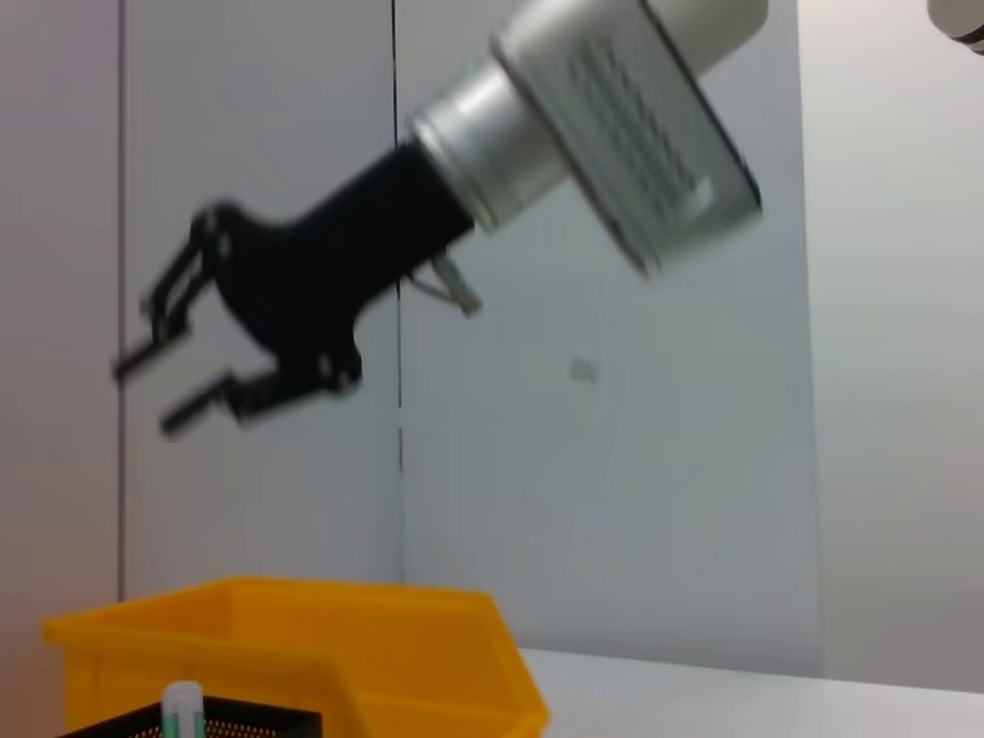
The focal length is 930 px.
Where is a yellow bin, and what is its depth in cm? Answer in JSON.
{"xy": [279, 648], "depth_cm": 40.0}
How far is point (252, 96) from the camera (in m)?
0.739
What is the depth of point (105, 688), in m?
0.457
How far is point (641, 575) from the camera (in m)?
0.852
